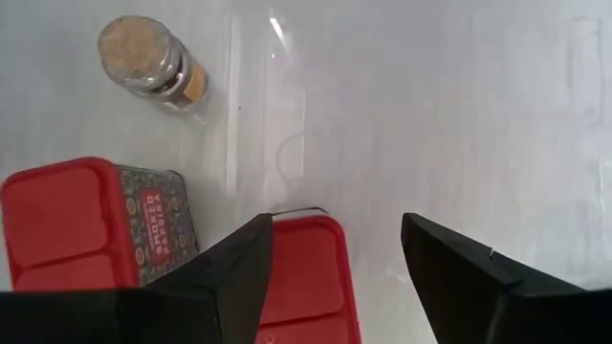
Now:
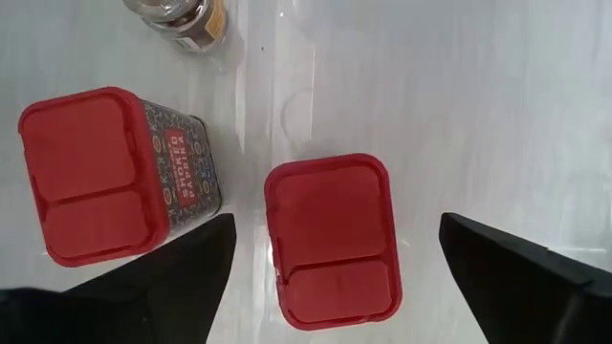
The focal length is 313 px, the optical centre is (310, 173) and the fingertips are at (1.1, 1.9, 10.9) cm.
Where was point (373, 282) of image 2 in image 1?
[329, 339]
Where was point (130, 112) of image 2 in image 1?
[105, 179]
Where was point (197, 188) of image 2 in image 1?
[172, 244]
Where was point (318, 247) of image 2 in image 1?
[280, 304]
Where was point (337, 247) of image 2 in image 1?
[297, 305]
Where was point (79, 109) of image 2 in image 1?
[58, 178]
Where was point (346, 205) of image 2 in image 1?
[305, 264]
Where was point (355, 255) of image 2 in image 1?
[314, 312]
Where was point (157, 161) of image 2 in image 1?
[130, 223]
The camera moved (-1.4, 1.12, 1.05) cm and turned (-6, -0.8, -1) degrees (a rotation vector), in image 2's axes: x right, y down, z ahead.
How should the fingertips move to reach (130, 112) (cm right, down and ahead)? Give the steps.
Same point in image 1: (105, 179)
Lens distortion: small
Without the rotation = (105, 179) rotated by (6, 0.8, 1) degrees = (111, 143)
Shift in y = 143 − 112 = 31 px
Pixels from centre = 143 − 173 = -30 px
Depth = (focal length × move down − pixels from centre × move ahead) ÷ shift = (313 × 1.12 − (-30) × 1.05) ÷ 31 = (350.56 − (-31.5)) ÷ 31 = 382.06 ÷ 31 = 12.3 cm
Right of the camera = (x − centre x) × depth ÷ focal length = (130 − 310) × 12.3 ÷ 313 = -7.1 cm
Down from the camera = (y − centre y) × depth ÷ focal length = (112 − 173) × 12.3 ÷ 313 = -2.4 cm
From the fingertips = (right, down, depth) − fingertips = (-7.1, -2.4, 12.3) − (1.1, 1.9, 10.9) = (-8.2, -4.3, 1.4) cm
Would closing now pinch that exact spot? no
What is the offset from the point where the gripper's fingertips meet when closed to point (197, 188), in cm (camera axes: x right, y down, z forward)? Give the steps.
Same point in image 1: (172, 244)
Lens distortion: small
Without the rotation = (172, 244) rotated by (6, 0.8, 1) degrees = (179, 208)
Shift in y = 208 − 188 = 20 px
Pixels from centre = 208 − 173 = 35 px
Depth = (focal length × move down − pixels from centre × move ahead) ÷ shift = (313 × 1.12 − 35 × 1.05) ÷ 20 = (350.56 − 36.75) ÷ 20 = 313.81 ÷ 20 = 15.7 cm
Right of the camera = (x − centre x) × depth ÷ focal length = (197 − 310) × 15.7 ÷ 313 = -5.7 cm
Down from the camera = (y − centre y) × depth ÷ focal length = (188 − 173) × 15.7 ÷ 313 = 0.8 cm
From the fingertips = (right, down, depth) − fingertips = (-5.7, 0.8, 15.7) − (1.1, 1.9, 10.9) = (-6.8, -1.1, 4.8) cm
Would closing now pinch that exact spot? no
